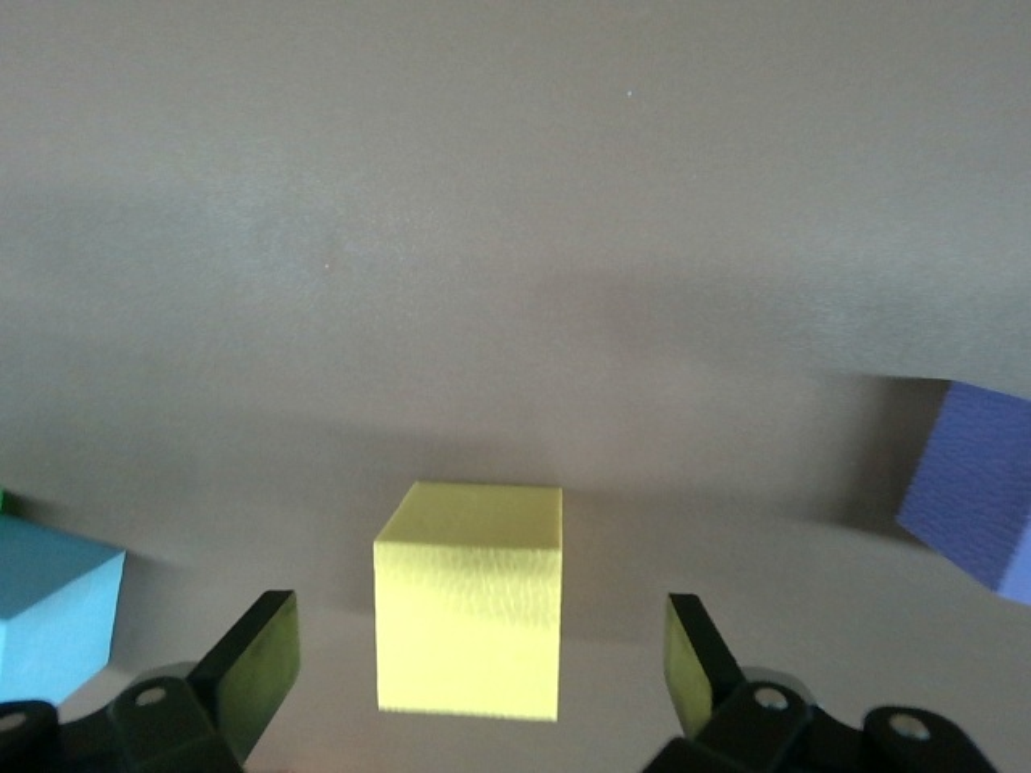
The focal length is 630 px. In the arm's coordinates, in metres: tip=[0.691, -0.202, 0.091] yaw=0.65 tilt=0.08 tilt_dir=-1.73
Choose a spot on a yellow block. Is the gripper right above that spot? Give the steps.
Yellow block: at (469, 601)
Spot straight below the gripper: (495, 571)
Error right in the image ≈ -0.008 m
Error up in the image ≈ -0.010 m
Image right, in the arm's axes = (cos(yaw), sin(yaw)) = (cos(0.65), sin(0.65)) = (0.796, 0.605)
Image up, in the arm's axes = (-sin(yaw), cos(yaw)) = (-0.605, 0.796)
Move = error right · image right + error up · image up = -0.008 · (0.796, 0.605) + (-0.010) · (-0.605, 0.796) = (0.000, -0.013) m
Goal = tip + move = (0.691, -0.202) + (0.000, -0.013) = (0.691, -0.215) m
Distance to move = √(0.000² + (-0.013)²) = 0.013 m
Lined up (within 0.02 m)? 0.013 < 0.02, so yes
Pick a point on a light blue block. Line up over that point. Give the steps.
Light blue block: at (52, 609)
Spot straight below the gripper: (495, 571)
Error right in the image ≈ -0.174 m
Error up in the image ≈ -0.029 m
Image right, in the arm's axes = (cos(yaw), sin(yaw)) = (cos(0.65), sin(0.65)) = (0.796, 0.605)
Image up, in the arm's axes = (-sin(yaw), cos(yaw)) = (-0.605, 0.796)
Move = error right · image right + error up · image up = -0.174 · (0.796, 0.605) + (-0.029) · (-0.605, 0.796) = (-0.121, -0.128) m
Goal = tip + move = (0.691, -0.202) + (-0.121, -0.128) = (0.570, -0.330) m
Distance to move = √((-0.121)² + (-0.128)²) = 0.176 m
Lined up already (within 0.02 m)? 0.176 ≥ 0.02, so no
